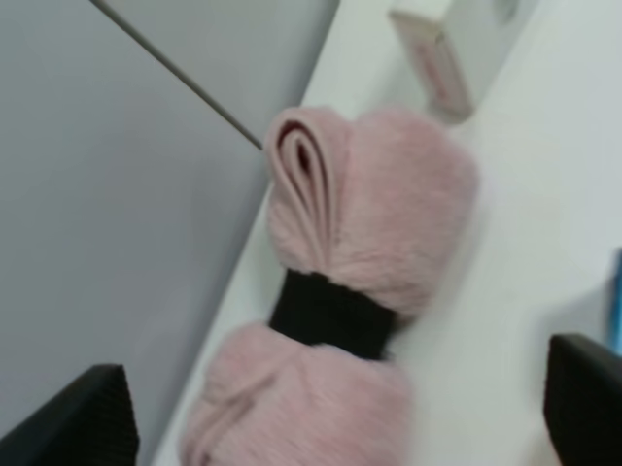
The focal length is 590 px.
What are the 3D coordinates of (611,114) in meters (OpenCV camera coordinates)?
(0.177, -0.068, 0.349)

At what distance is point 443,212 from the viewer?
328mm

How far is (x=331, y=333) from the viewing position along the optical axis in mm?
321

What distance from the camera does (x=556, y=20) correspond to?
38.9cm

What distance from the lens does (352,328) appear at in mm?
321

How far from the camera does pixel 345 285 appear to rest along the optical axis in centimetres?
32.2

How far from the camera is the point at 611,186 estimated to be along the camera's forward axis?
1.096ft

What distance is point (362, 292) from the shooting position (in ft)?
1.053

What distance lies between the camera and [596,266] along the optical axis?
323 mm

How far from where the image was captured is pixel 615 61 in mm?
358
